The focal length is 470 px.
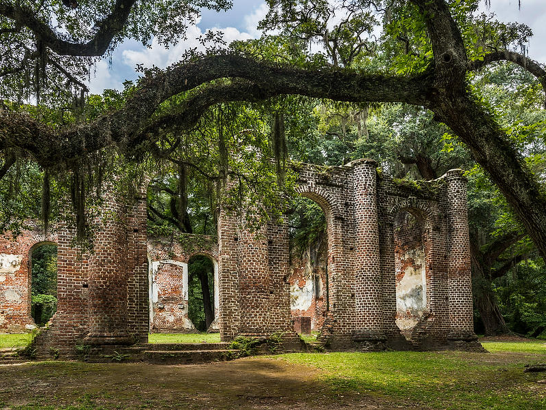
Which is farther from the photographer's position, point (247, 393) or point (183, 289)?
point (183, 289)

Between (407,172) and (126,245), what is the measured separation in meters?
16.0

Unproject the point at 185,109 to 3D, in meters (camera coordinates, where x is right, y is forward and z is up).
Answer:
(-1.37, 7.38, 1.49)

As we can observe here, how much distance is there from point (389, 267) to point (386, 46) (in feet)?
23.0

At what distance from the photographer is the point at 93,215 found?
9.17m

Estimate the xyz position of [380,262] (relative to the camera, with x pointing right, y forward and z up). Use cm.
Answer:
(347, 1530, -186)

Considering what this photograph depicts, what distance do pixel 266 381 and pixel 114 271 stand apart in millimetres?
4832

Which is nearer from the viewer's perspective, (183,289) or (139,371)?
(139,371)

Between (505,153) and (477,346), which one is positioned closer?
(505,153)

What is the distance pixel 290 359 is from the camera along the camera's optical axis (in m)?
11.5

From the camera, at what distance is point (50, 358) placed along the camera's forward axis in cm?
1045

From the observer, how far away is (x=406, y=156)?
2290 cm

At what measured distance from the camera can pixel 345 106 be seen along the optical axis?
7.83 metres

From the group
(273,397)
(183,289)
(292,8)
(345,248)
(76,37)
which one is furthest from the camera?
(183,289)

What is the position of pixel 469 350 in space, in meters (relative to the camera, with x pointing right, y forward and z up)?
(6.45, 15.44, -4.78)

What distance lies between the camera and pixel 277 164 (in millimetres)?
9711

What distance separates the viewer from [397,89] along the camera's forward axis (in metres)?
7.00

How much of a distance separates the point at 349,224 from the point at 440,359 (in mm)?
4951

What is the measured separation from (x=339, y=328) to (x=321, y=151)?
461 inches

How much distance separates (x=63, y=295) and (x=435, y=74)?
29.7 ft

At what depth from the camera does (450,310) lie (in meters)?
16.5

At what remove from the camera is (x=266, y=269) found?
13368 millimetres

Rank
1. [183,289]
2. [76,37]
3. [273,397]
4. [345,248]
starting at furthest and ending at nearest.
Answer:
[183,289], [345,248], [76,37], [273,397]
